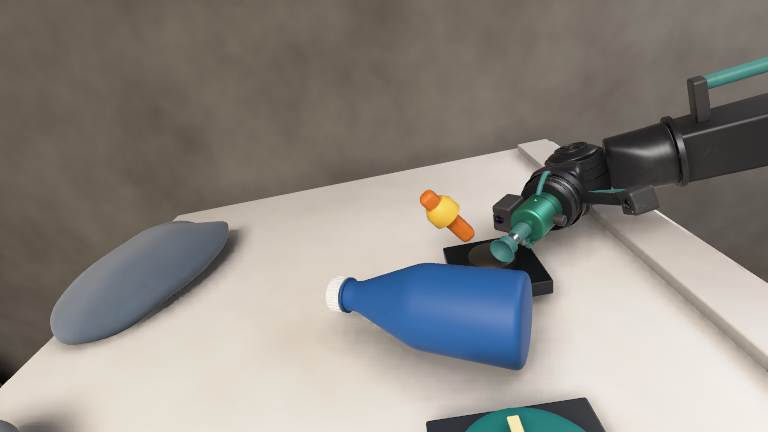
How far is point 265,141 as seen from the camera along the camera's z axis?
862mm

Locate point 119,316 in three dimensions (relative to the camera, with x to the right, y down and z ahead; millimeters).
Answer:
(-345, 131, 502)

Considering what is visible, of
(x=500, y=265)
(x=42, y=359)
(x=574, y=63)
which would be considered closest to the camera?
(x=500, y=265)

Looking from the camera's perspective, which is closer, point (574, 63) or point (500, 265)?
point (500, 265)

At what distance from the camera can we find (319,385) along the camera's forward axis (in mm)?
366

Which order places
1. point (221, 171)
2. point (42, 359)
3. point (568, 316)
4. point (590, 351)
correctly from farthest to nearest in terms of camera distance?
point (221, 171) → point (42, 359) → point (568, 316) → point (590, 351)

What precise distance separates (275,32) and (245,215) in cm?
37.1

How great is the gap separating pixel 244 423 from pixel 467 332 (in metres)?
0.22

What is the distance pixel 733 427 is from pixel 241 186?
891 mm

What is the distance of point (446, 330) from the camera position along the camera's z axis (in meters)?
0.32

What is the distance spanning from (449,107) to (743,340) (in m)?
0.64

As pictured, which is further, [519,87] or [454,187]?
[519,87]

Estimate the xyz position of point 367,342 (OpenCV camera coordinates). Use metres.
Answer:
(-0.017, 0.132, 0.403)

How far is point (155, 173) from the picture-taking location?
0.89 m

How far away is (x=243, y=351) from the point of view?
0.43 meters

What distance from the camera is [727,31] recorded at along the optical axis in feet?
2.56

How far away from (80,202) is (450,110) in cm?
89.4

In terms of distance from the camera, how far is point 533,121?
855 mm

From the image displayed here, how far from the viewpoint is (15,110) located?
82.1 cm

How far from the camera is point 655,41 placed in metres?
0.79

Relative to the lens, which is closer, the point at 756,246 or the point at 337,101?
the point at 337,101

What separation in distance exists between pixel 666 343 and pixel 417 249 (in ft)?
0.97

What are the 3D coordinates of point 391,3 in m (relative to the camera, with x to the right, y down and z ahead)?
(0.015, -0.412, 0.747)
